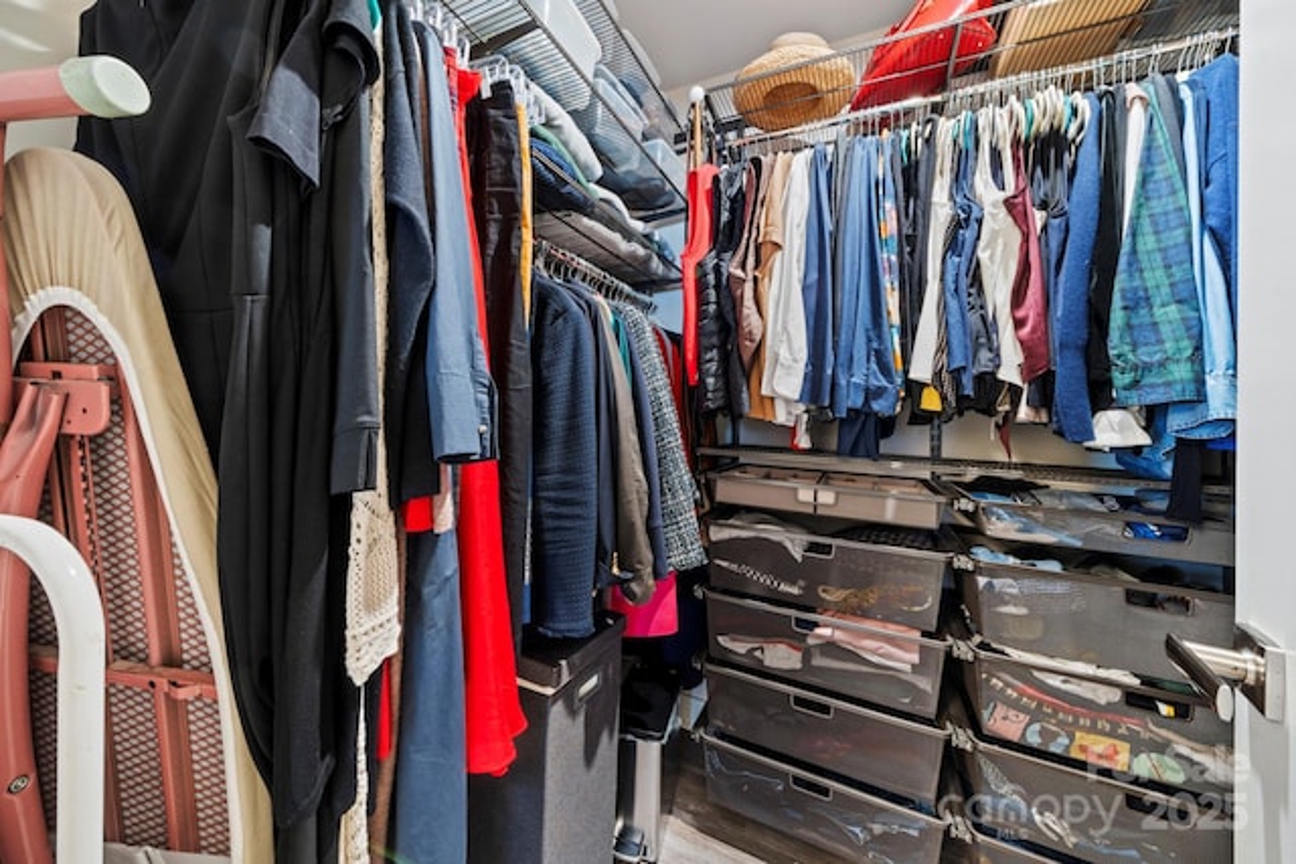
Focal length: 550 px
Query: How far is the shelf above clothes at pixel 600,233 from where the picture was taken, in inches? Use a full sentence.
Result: The camera is separated from the shelf above clothes at pixel 600,233 by 52.6in.
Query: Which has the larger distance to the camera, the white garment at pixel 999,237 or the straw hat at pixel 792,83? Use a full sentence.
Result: Depth comparison of the white garment at pixel 999,237 and the straw hat at pixel 792,83: the farther is the straw hat.
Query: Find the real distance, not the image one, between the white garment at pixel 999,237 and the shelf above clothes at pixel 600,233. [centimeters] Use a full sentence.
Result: The real-world distance between the white garment at pixel 999,237 and the shelf above clothes at pixel 600,233 is approximately 90.2cm.
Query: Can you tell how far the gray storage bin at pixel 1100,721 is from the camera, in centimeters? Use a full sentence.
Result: Relative to the camera, the gray storage bin at pixel 1100,721 sits at a depth of 109.4cm.
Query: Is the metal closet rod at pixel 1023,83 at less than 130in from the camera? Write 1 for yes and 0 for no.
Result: 1
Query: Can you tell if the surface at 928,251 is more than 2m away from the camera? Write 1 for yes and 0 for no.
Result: 0
